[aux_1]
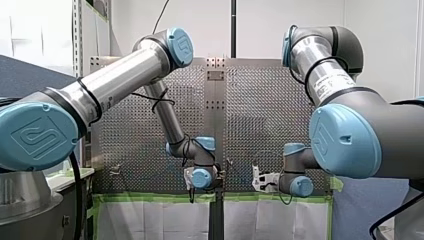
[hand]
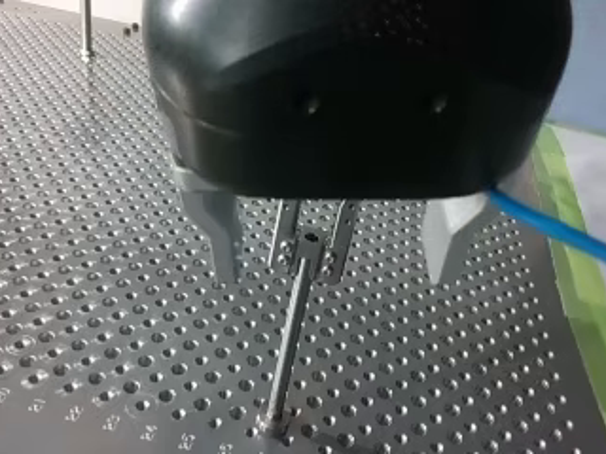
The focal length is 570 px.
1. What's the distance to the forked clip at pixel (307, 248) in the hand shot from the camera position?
About 9.5 inches.
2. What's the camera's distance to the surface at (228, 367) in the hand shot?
The surface at (228, 367) in the hand shot sits about 13.2 inches away.
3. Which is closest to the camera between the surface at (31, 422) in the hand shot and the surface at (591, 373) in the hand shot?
The nearer one is the surface at (31, 422) in the hand shot.
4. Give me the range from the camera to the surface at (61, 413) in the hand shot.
I'd say 11.5 inches.
